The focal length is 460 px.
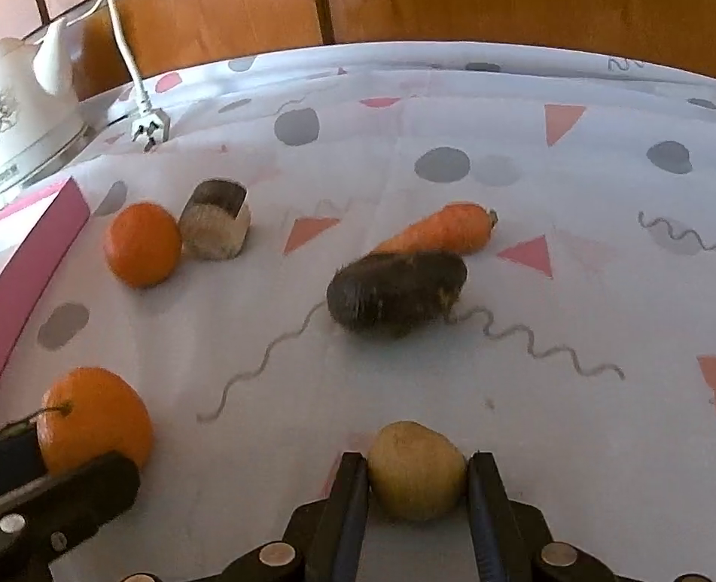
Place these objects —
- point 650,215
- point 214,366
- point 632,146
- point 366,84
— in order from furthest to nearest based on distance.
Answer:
1. point 366,84
2. point 632,146
3. point 650,215
4. point 214,366

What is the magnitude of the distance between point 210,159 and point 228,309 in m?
0.144

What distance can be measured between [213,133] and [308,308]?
0.634 feet

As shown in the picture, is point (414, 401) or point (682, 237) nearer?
point (414, 401)

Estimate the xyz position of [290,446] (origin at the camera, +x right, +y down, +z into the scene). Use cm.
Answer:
(-2.2, 4.7, 13.6)

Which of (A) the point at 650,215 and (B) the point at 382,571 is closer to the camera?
(B) the point at 382,571

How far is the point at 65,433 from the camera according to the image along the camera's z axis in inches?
4.45

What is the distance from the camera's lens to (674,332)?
0.472 ft

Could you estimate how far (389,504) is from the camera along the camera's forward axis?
10.7cm

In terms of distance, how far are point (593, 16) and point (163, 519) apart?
0.445 metres

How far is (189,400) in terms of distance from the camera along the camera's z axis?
15.4 centimetres

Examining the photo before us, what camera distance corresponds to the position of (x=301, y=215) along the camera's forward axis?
231mm

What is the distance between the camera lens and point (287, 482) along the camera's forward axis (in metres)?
0.127

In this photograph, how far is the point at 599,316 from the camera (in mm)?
156

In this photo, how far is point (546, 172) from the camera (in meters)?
0.231

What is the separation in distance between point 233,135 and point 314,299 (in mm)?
176

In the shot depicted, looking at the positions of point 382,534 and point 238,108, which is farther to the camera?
point 238,108

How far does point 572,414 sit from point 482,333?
0.044 m

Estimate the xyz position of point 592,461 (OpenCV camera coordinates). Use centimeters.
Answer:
(6.8, 4.9, 11.6)

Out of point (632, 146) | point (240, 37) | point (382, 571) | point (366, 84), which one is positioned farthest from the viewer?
point (240, 37)

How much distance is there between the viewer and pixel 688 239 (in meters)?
0.181

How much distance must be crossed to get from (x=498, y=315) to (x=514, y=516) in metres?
0.089

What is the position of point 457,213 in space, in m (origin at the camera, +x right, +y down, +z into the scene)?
(0.041, -0.033, 0.189)
